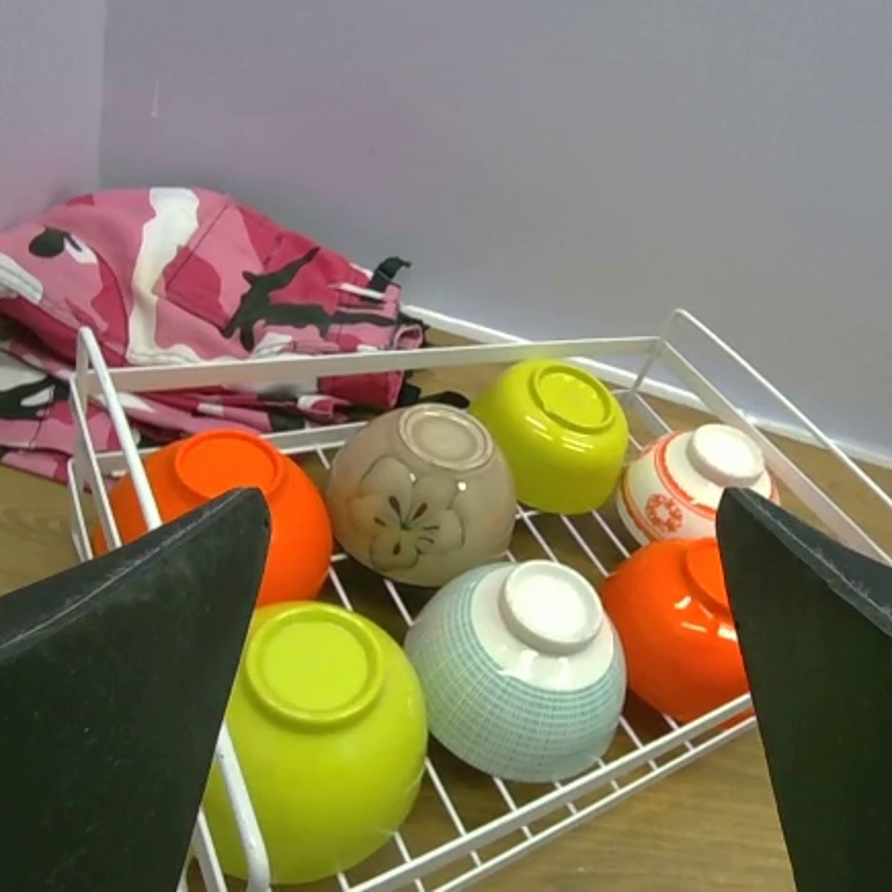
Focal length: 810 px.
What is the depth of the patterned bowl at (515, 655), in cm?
35.6
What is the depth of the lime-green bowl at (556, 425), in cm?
51.5
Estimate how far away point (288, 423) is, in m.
0.516
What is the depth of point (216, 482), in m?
0.360
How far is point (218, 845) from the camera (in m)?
0.279
